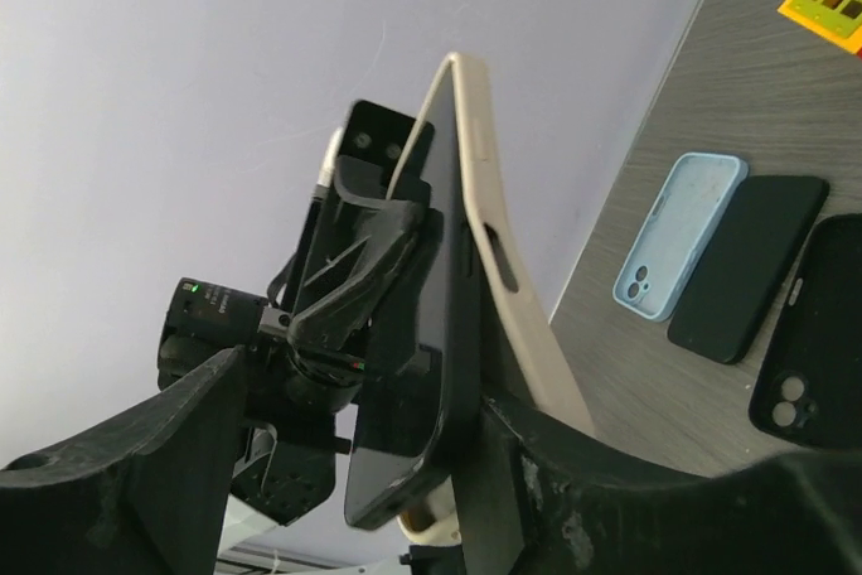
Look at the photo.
> Range to the black phone located at (774, 207)?
I'd say 0.404 m.
> What length does the black phone located at (774, 207) have?
Around 0.147 m long.
> In this picture, how far from the camera is the beige rubbery phone case located at (524, 322)?
The camera is 0.120 m from the beige rubbery phone case located at (524, 322).
